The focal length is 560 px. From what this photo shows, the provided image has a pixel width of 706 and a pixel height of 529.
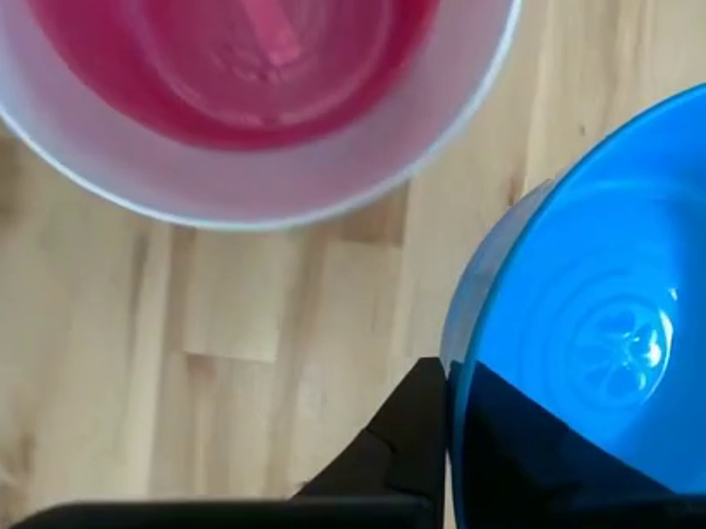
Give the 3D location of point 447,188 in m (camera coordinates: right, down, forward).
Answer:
(0.038, -0.030, 0.220)

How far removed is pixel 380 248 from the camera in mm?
221

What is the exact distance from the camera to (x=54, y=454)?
22.4 centimetres

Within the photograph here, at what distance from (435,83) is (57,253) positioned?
0.514ft

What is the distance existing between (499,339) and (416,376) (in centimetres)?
4.3

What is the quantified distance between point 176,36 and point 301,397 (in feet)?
0.470

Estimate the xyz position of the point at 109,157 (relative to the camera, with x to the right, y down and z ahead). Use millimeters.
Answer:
(-69, -30, 164)

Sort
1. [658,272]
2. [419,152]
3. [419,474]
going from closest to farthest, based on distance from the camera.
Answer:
[419,474], [658,272], [419,152]

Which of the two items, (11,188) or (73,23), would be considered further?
(11,188)

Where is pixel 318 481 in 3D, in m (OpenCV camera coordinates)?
(-0.004, 0.024, 0.061)

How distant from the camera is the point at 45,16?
16.7 cm

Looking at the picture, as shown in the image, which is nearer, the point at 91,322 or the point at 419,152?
the point at 419,152

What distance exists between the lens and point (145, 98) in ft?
0.604

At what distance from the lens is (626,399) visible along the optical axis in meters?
0.139

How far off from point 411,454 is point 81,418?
19.7 cm

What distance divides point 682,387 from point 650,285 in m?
0.029

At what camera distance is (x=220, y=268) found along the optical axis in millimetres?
222

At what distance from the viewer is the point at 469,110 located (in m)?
0.159

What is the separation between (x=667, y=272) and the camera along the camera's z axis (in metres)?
0.136

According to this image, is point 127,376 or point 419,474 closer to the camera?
point 419,474

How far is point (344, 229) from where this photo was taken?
0.221m

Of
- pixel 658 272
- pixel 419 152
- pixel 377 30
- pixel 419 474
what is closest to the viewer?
pixel 419 474

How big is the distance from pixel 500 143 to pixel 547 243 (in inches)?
3.99
